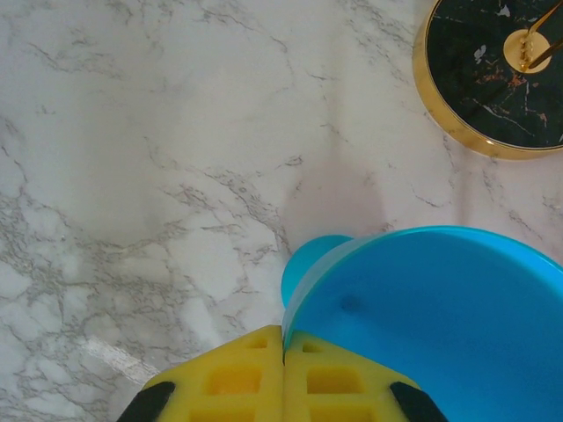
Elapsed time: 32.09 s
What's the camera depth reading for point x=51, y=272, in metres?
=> 0.250m
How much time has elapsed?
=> 32.09 s
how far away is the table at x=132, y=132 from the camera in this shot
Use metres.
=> 0.265m
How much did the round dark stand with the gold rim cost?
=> The photo can't tell me.
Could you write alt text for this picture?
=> Yellow gripper fingers at the rim of a blue container on a white marbled surface, with a gold-rimmed dark disc nearby.
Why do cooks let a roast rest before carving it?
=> So it keeps its juices
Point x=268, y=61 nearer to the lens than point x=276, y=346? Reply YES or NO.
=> NO
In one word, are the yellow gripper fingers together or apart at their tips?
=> Together
